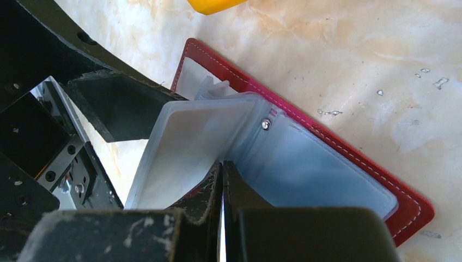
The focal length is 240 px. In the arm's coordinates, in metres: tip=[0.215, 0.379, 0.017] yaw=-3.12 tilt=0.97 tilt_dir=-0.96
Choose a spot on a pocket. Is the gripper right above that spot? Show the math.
Pocket: pixel (185, 136)
Going straight down, the gripper lands at: (230, 163)
Offset right in the picture ≈ 0.006 m (measured in the arm's xy plane; from this camera angle, the point appears left of the landing spot)
Offset up in the picture ≈ 0.022 m
Picture right, in the arm's axes = (cos(yaw), sin(yaw)) = (cos(-3.12), sin(-3.12)) = (-1.000, -0.022)
Picture up, in the arm's axes = (-sin(yaw), cos(yaw)) = (0.022, -1.000)
Move = offset right × picture right + offset up × picture up = 0.006 × (-1.000, -0.022) + 0.022 × (0.022, -1.000) = (-0.006, -0.022) m
Target = tip + move = (0.215, 0.379) + (-0.006, -0.022) = (0.209, 0.357) m
Distance to move = √((-0.006)² + (-0.022)²) = 0.023 m
Lined up (within 0.02 m)? 0.023 ≥ 0.02, so no
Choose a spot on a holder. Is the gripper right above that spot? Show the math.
Holder: pixel (353, 158)
Going straight down, the gripper lands at: (230, 163)
Offset right in the picture ≈ 0.073 m
Offset up in the picture ≈ 0.014 m
Picture right, in the arm's axes = (cos(yaw), sin(yaw)) = (cos(-3.12), sin(-3.12)) = (-1.000, -0.022)
Picture up, in the arm's axes = (-sin(yaw), cos(yaw)) = (0.022, -1.000)
Move = offset right × picture right + offset up × picture up = 0.073 × (-1.000, -0.022) + 0.014 × (0.022, -1.000) = (-0.073, -0.016) m
Target = tip + move = (0.215, 0.379) + (-0.073, -0.016) = (0.142, 0.363) m
Distance to move = √((-0.073)² + (-0.016)²) = 0.075 m
Lined up (within 0.02 m)? 0.075 ≥ 0.02, so no
